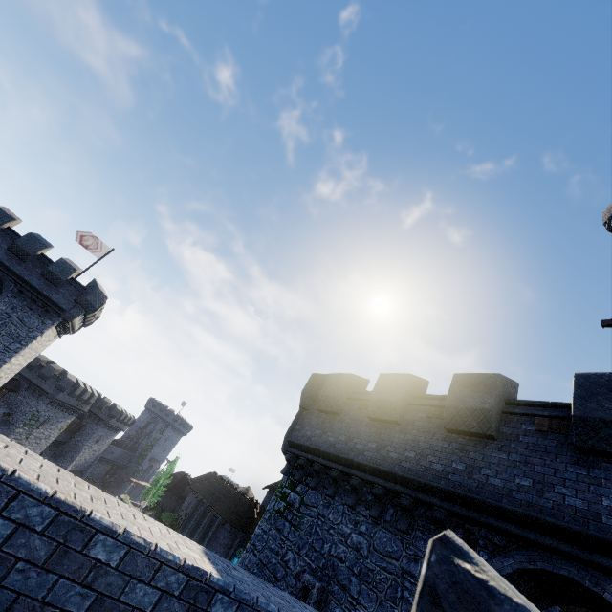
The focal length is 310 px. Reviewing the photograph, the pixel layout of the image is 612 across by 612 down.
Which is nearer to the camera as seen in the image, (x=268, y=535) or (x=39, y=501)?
(x=39, y=501)

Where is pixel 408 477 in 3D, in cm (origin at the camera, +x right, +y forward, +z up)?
(296, 880, -493)

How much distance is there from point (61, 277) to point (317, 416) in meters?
22.0

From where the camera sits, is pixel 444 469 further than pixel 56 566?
Yes

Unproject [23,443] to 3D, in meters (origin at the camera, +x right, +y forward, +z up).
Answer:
(-37.60, 40.72, -18.26)

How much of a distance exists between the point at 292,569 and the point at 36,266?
84.3 feet

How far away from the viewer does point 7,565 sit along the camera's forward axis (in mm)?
2521

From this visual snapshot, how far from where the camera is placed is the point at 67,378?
135ft

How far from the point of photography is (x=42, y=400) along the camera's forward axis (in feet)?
132

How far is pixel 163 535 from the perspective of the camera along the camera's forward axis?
360cm

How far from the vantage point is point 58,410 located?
4366 centimetres

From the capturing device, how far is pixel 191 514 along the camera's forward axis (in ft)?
148

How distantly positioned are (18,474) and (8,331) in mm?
26036

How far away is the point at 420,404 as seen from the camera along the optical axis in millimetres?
10312

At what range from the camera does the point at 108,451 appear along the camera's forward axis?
221ft

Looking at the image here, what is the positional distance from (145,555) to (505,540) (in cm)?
766

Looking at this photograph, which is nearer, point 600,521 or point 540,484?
point 600,521

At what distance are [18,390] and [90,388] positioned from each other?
1022cm

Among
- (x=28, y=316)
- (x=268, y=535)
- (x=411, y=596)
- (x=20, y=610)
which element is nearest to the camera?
(x=20, y=610)

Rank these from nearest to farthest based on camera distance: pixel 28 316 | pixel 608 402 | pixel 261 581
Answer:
1. pixel 261 581
2. pixel 608 402
3. pixel 28 316

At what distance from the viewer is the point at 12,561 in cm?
254

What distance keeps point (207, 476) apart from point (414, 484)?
198ft

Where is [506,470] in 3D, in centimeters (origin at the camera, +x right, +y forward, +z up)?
(482, 736, -397)
